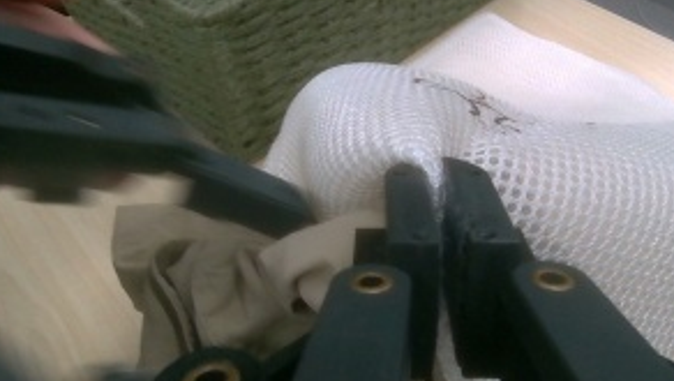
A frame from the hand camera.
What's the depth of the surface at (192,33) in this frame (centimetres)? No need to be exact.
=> 28 centimetres
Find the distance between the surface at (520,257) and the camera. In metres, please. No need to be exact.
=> 0.07 metres
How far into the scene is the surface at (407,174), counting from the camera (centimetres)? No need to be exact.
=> 10 centimetres
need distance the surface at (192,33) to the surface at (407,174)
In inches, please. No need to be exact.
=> 9 inches
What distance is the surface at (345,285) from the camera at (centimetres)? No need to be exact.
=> 7 centimetres
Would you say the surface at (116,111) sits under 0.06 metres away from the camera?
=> no
